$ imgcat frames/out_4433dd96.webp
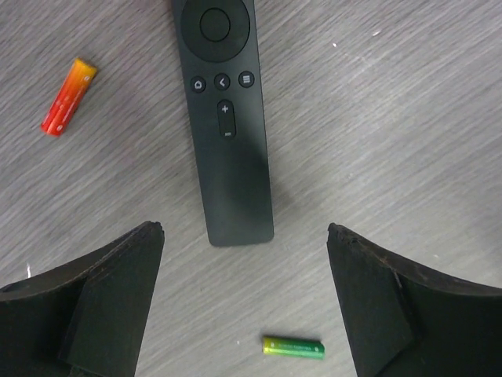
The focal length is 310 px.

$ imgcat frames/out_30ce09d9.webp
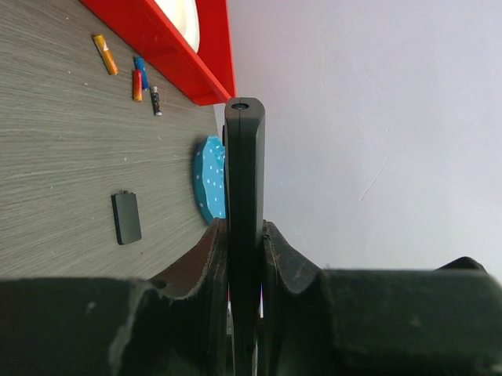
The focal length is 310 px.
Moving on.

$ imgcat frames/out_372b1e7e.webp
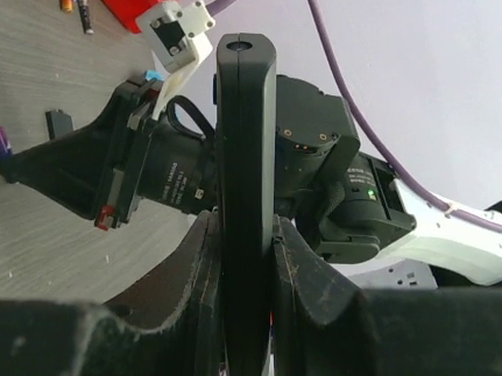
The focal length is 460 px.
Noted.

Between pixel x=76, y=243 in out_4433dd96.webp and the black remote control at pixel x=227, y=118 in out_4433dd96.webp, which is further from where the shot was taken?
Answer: It would be pixel x=76, y=243 in out_4433dd96.webp.
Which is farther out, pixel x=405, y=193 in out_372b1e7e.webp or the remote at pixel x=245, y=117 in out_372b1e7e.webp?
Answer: Pixel x=405, y=193 in out_372b1e7e.webp.
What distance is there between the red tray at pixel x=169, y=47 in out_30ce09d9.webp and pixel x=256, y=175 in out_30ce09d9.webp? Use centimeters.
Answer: It's about 37.0 cm.
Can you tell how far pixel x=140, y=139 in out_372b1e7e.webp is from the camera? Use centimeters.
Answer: Close to 29.1 cm.
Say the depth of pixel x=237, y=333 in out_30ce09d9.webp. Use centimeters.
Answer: The camera is 12.7 cm from pixel x=237, y=333 in out_30ce09d9.webp.
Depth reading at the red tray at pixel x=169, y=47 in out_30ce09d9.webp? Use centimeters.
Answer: 40.0 cm.
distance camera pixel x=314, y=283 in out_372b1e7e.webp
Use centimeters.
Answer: Pixel x=314, y=283 in out_372b1e7e.webp sits about 8.6 cm away.
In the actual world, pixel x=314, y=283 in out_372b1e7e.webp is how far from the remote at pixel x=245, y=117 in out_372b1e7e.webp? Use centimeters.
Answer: 3.6 cm
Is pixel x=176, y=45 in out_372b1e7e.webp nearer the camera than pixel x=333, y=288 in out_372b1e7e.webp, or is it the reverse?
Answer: Pixel x=333, y=288 in out_372b1e7e.webp is the nearer one.
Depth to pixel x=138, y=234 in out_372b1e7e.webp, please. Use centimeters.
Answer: The depth is 58.5 cm.
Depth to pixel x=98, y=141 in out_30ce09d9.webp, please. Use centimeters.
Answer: Maybe 32.6 cm.
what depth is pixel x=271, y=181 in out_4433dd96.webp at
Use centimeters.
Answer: About 17.9 cm.
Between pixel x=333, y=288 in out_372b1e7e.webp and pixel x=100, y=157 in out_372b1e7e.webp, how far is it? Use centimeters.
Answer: Around 26.1 cm.
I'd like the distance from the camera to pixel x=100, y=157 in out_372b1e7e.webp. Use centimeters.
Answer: It's roughly 31.4 cm from the lens.
